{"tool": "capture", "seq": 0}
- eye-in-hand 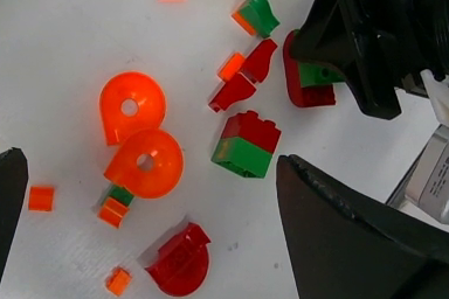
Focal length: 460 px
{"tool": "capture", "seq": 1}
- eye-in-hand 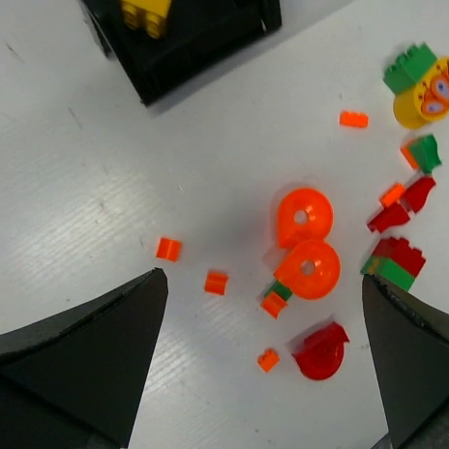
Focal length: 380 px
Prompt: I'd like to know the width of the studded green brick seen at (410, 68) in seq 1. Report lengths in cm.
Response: 2.7

